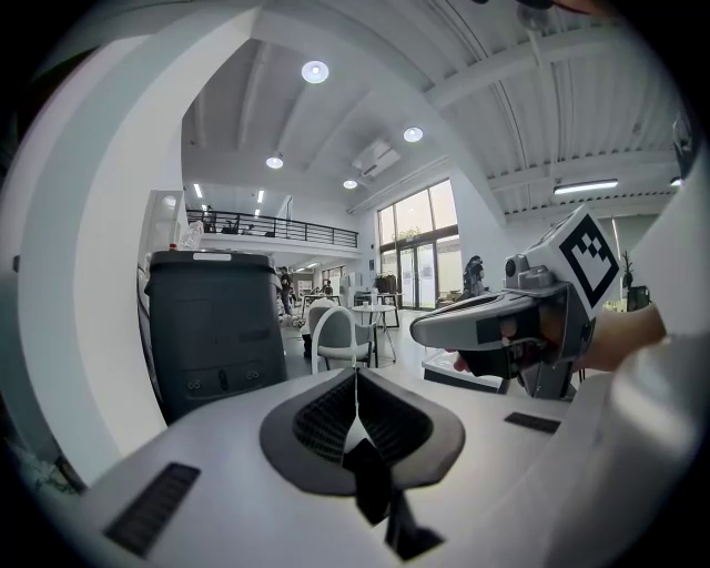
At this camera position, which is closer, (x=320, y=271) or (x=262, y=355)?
(x=262, y=355)

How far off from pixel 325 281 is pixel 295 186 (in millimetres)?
3744

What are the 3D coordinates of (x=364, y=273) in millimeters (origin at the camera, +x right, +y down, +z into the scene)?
(513, -505, 6992)

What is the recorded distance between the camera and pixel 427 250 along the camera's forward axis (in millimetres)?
5029

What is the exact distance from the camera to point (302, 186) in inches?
210.22

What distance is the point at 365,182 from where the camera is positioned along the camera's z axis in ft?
18.891

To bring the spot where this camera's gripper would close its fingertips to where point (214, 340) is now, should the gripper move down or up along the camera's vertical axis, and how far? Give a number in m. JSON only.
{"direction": "down", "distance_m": 0.142}

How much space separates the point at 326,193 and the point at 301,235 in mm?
1943

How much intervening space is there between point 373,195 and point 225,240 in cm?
529.1

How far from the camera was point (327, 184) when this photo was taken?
19.290 ft

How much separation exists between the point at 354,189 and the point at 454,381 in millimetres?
7228

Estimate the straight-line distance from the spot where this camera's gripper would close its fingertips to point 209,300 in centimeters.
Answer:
62.8

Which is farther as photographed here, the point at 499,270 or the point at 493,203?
the point at 499,270

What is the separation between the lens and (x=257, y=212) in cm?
536.4

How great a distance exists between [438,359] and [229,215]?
259.10 inches

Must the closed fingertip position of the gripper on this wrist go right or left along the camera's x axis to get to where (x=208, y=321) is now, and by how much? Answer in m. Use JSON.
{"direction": "left", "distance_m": 0.514}

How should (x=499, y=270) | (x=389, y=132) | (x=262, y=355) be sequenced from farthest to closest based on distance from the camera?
1. (x=389, y=132)
2. (x=499, y=270)
3. (x=262, y=355)

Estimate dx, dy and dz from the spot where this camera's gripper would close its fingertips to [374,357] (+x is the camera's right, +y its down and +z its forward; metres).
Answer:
(0.171, 0.531, 1.168)

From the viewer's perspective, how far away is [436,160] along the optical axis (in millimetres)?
3645

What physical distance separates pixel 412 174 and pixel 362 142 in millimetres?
1760

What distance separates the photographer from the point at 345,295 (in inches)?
255.82

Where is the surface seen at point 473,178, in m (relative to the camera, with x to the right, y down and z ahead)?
(1.675, -1.492, 1.781)

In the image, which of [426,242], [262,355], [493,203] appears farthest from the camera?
[426,242]

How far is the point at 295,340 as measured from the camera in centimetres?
284.9

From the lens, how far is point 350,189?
632.6 centimetres

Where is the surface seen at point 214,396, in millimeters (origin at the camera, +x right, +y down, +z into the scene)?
(-515, 417, 450)

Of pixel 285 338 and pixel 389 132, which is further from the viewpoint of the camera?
pixel 389 132
